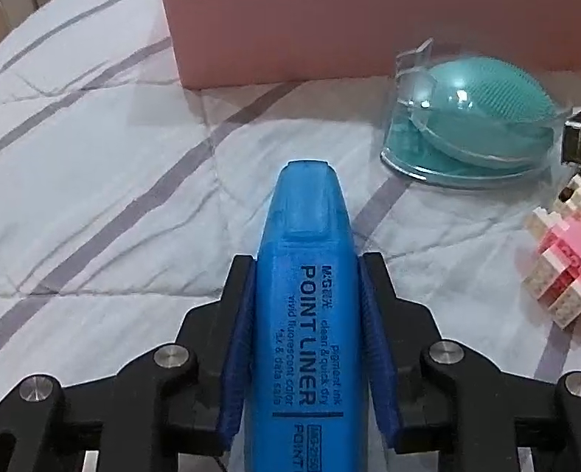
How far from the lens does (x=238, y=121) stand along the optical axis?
0.525ft

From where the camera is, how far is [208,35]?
0.15 m

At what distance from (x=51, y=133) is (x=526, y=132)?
17.1 centimetres

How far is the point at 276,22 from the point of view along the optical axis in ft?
0.50

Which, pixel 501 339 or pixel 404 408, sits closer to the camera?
pixel 404 408

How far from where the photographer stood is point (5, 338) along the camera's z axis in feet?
0.36

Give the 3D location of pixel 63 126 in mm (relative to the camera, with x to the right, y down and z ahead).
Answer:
(-90, -40, 159)

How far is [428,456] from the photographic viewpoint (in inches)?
3.72

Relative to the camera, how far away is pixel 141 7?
21.2 centimetres

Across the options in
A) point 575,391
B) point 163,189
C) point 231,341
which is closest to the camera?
point 575,391

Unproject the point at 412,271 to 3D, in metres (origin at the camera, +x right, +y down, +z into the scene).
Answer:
(0.034, 0.010, 0.124)

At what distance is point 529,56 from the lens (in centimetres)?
17.1

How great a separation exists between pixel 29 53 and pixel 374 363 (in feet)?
0.70

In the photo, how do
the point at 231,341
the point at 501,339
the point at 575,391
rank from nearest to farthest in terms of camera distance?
the point at 575,391 < the point at 231,341 < the point at 501,339

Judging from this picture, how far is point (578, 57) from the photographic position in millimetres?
172

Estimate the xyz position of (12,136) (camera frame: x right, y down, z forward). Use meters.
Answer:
(-0.113, -0.035, 0.156)

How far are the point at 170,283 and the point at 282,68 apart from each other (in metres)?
0.10

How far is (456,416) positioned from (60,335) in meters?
0.10

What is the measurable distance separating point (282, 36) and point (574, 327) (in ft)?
0.46

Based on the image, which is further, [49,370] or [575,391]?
[49,370]

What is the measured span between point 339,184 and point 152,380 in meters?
0.09

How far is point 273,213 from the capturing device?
0.403ft

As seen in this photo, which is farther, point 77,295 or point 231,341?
point 77,295
